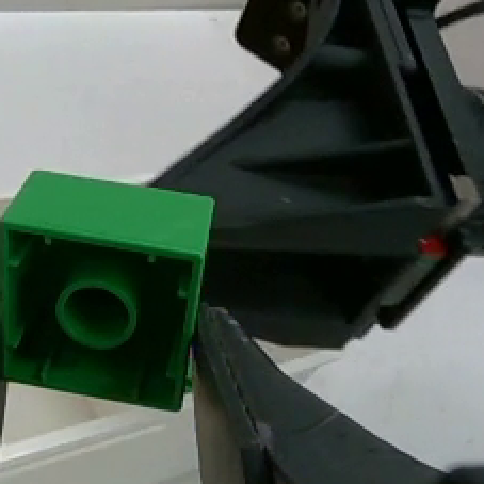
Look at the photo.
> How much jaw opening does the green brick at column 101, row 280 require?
Approx. 32 mm.
